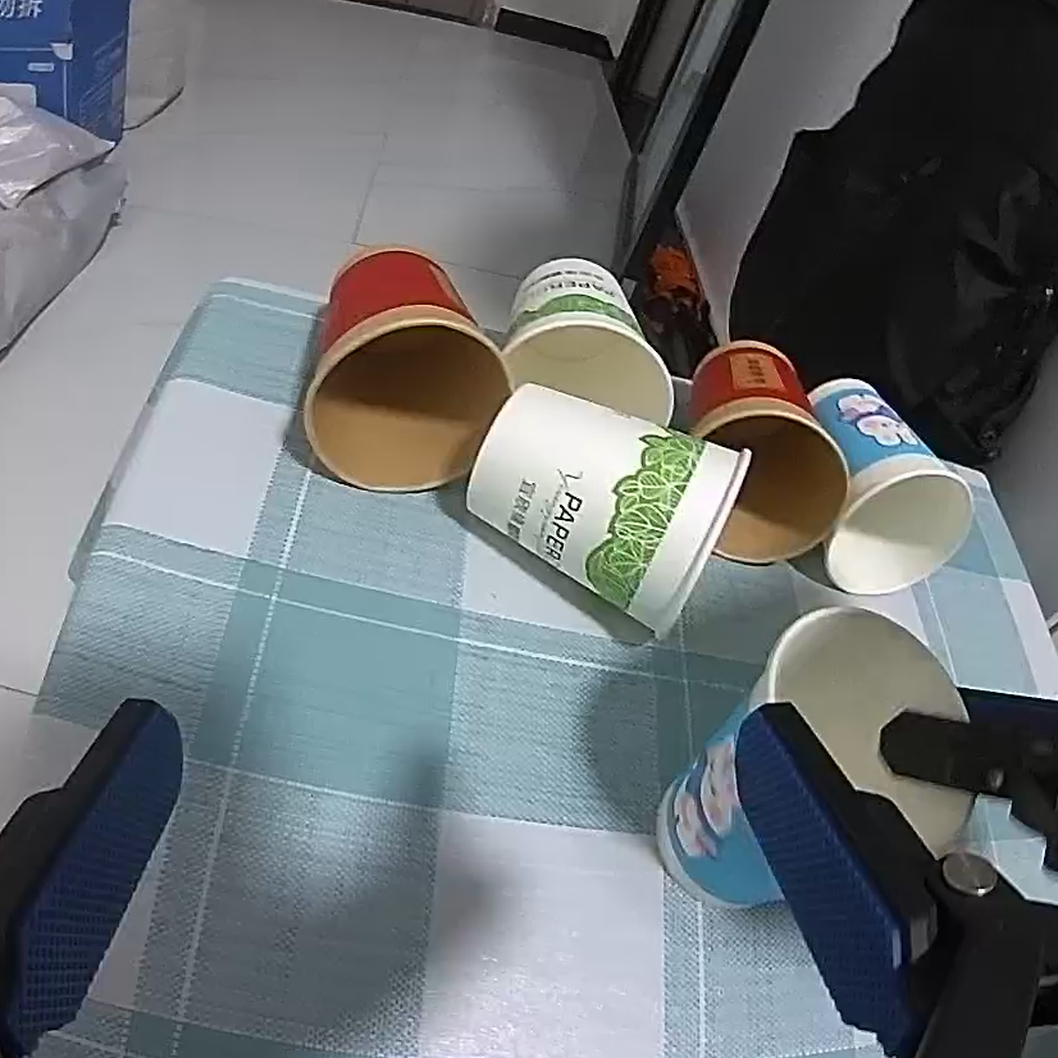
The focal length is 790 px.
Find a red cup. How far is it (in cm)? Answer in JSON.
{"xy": [401, 390], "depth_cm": 31.3}
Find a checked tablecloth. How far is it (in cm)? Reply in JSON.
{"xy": [432, 931], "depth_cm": 18.9}
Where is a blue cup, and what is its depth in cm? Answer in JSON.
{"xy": [894, 487], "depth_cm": 29.5}
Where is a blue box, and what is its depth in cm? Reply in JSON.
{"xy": [19, 35], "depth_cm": 82.7}
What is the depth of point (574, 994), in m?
0.18
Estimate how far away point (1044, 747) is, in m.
0.14
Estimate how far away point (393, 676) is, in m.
0.24
